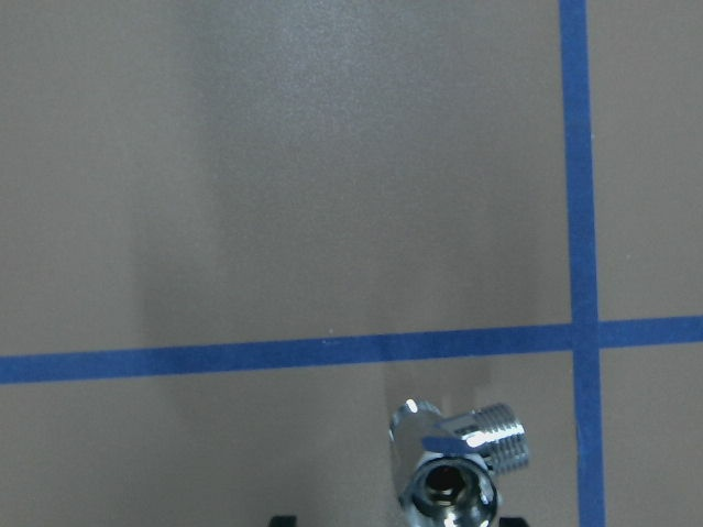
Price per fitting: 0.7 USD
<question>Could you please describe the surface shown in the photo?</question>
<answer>It is a plain grey surface marked with blue lines that cross each other.</answer>
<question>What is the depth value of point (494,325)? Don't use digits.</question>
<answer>Nineteen centimetres</answer>
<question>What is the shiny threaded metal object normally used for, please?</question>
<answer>Connecting pipes or hoses</answer>
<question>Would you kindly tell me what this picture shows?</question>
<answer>A shiny metal fitting with a threaded side branch sits on a grey surface crossed by blue lines, with small dark tips visible at the bottom edge.</answer>
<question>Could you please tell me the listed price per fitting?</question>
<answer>0.7 USD</answer>
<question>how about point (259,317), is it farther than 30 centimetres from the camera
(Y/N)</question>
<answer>N</answer>
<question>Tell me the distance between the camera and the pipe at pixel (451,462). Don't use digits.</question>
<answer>Thirteen centimetres</answer>
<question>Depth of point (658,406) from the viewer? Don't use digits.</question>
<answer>Nineteen centimetres</answer>
